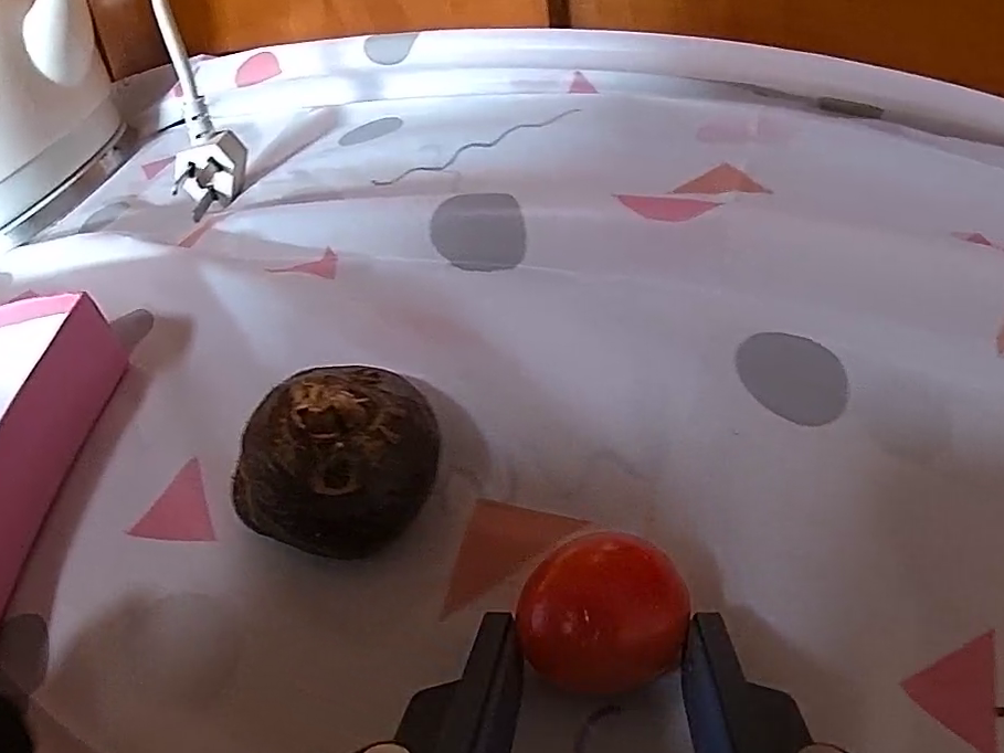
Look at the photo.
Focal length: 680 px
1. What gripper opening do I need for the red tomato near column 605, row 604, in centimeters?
2.8 centimeters.
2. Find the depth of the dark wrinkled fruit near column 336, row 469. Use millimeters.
129 millimeters.
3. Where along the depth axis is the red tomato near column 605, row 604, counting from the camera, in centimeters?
10.9 centimeters.
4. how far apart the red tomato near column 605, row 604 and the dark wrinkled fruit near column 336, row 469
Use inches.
2.4 inches.
